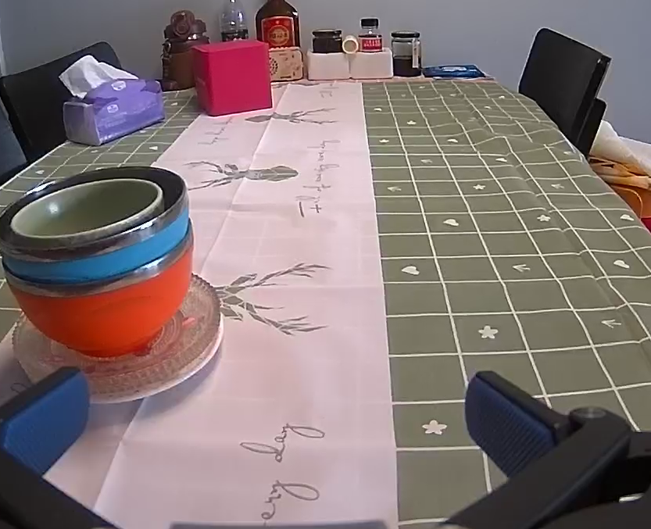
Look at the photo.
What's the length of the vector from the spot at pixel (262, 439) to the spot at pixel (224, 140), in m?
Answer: approx 0.619 metres
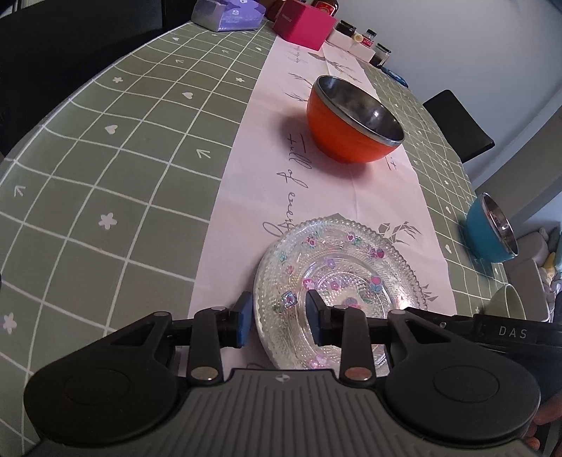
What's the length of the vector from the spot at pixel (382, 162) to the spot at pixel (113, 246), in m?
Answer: approx 0.357 metres
